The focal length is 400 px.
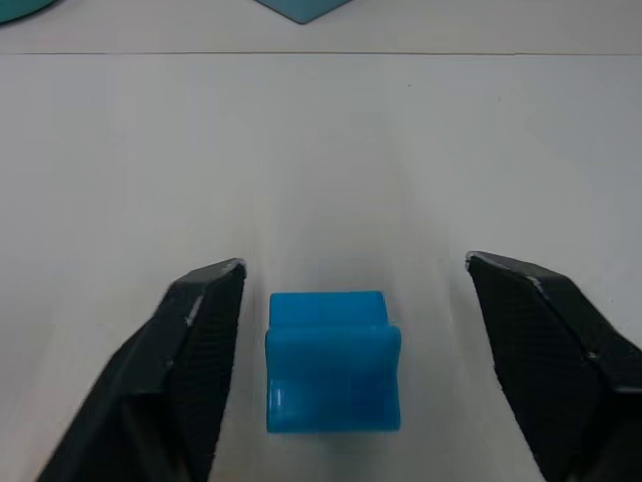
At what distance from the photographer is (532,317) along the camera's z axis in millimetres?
73

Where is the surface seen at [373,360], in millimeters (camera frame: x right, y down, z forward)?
(11, 26, 89)

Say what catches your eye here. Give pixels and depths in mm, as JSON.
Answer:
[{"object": "light blue block", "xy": [333, 361], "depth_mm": 88}]

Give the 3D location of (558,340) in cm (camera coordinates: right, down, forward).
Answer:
(3.9, 1.6, 6.6)

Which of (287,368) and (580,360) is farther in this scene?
(287,368)

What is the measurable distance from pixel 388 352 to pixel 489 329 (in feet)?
0.079

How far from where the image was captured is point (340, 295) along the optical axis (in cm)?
10.0

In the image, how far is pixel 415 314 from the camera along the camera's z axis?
4.98 inches

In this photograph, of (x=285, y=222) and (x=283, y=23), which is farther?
(x=283, y=23)

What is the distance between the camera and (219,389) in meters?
0.075

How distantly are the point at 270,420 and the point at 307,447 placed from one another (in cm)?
1.8

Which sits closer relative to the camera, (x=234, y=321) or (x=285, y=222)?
(x=234, y=321)

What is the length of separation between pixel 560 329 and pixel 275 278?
8.6 centimetres

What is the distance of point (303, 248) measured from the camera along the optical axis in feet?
0.461

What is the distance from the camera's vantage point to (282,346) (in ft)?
0.285

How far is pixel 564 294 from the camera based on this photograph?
0.070 metres

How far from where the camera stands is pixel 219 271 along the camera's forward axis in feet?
0.270
